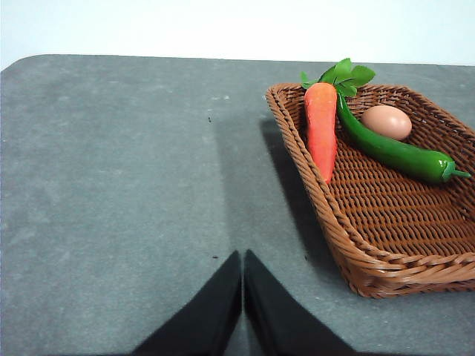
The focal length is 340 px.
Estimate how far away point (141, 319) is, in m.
0.22
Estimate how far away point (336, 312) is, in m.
0.24
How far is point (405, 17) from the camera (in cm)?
69.3
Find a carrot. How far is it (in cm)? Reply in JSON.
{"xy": [320, 96], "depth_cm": 38.1}
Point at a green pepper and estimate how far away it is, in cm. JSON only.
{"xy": [429, 166], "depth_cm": 32.8}
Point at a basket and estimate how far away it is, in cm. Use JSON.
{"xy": [399, 233], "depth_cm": 28.8}
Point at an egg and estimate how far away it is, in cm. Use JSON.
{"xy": [387, 120], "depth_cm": 39.7}
